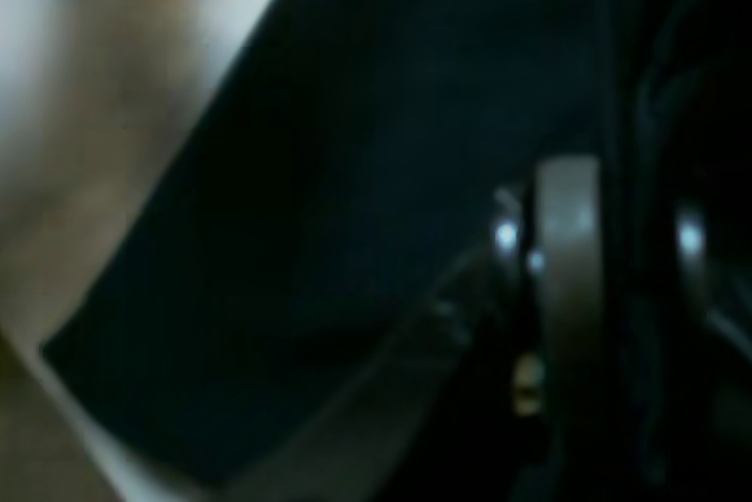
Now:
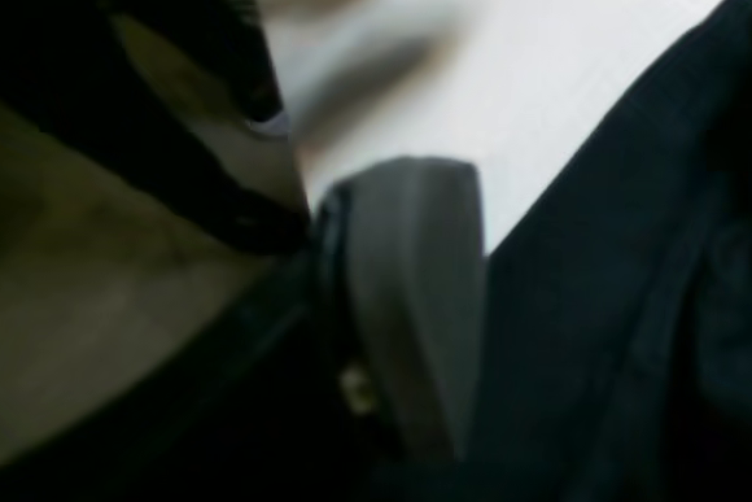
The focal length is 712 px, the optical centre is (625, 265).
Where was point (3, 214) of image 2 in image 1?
out of view
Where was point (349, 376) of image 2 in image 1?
on the gripper
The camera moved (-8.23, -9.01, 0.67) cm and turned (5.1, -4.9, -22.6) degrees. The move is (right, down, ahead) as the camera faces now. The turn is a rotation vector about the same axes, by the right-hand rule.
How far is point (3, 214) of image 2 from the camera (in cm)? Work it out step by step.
Match in image 1: out of view, so can't triangulate
Estimated depth: about 122.9 cm
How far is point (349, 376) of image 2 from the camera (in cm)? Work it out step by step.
Match in image 1: it moves with the camera, so can't triangulate
Estimated depth: about 8.4 cm
